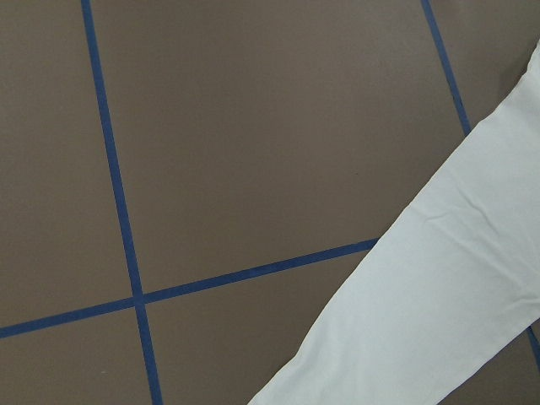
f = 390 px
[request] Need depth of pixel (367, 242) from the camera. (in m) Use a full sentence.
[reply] The distance between the lens and pixel (367, 242) is 0.428 m.
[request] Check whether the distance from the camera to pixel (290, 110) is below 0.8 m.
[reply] yep
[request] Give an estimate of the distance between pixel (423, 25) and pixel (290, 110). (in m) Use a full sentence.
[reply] distance from pixel (423, 25) to pixel (290, 110) is roughly 0.202 m
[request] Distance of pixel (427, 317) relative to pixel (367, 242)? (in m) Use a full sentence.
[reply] The straight-line distance between pixel (367, 242) and pixel (427, 317) is 0.100 m.
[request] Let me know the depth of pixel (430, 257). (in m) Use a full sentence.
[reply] The depth of pixel (430, 257) is 0.429 m.
